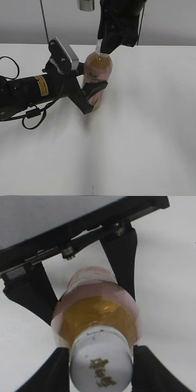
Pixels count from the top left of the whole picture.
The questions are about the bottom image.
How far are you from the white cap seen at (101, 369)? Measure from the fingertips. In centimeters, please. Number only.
0.9

